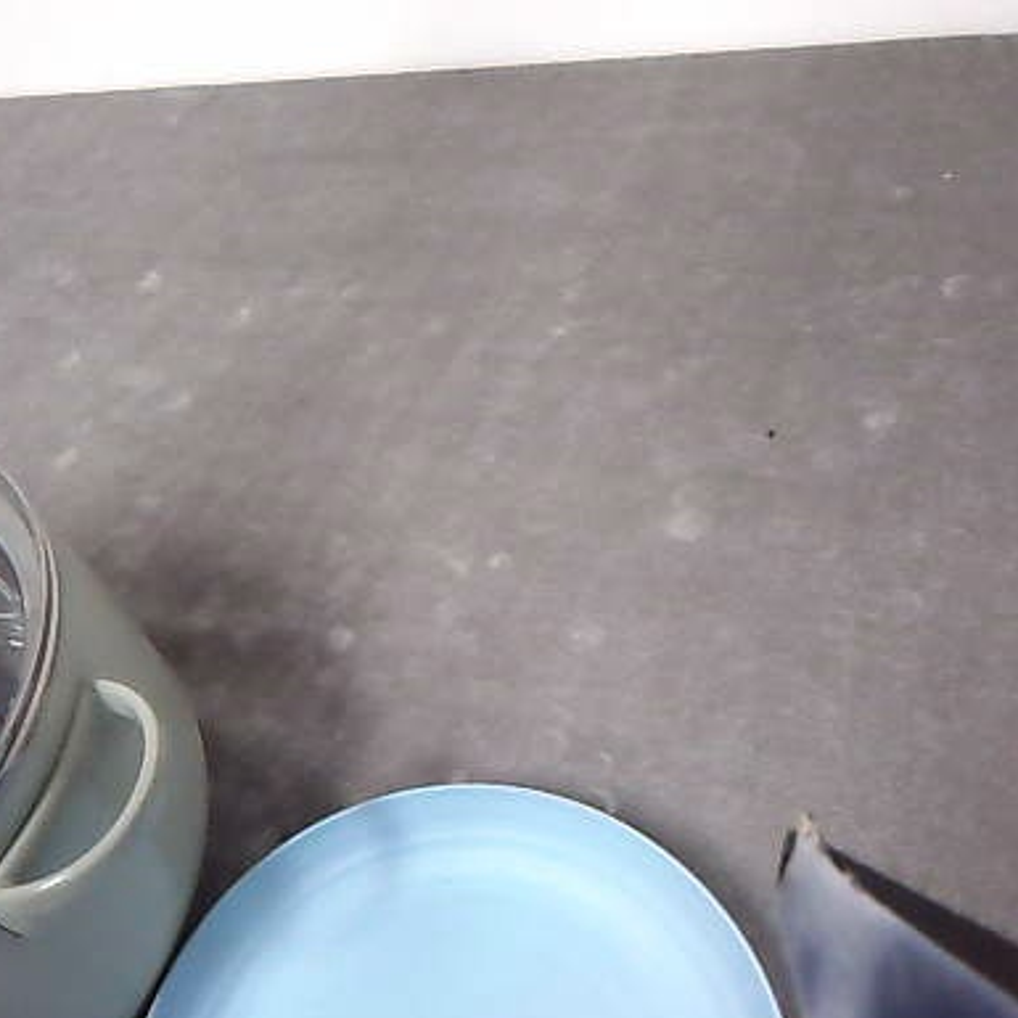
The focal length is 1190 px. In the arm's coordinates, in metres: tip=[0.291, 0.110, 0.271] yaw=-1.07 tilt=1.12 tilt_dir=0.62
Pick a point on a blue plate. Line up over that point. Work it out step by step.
Blue plate: at (471, 990)
Where the gripper would land: below the image
Gap right in the image: about -0.023 m
Gap up in the image: about 0.102 m
Image right, in the arm's axes = (cos(yaw), sin(yaw)) = (cos(-1.07), sin(-1.07)) = (0.480, -0.877)
Image up, in the arm's axes = (-sin(yaw), cos(yaw)) = (0.877, 0.480)
Move = gap right * image right + gap up * image up = -0.023 * (0.480, -0.877) + 0.102 * (0.877, 0.480) = (0.078, 0.069) m
New position = tip + move = (0.291, 0.110) + (0.078, 0.069) = (0.369, 0.179) m
Distance to move = sqrt(0.078^2 + 0.069^2) = 0.104 m
Lined up before the move (within 0.02 m)? 0.104 >= 0.02, so no
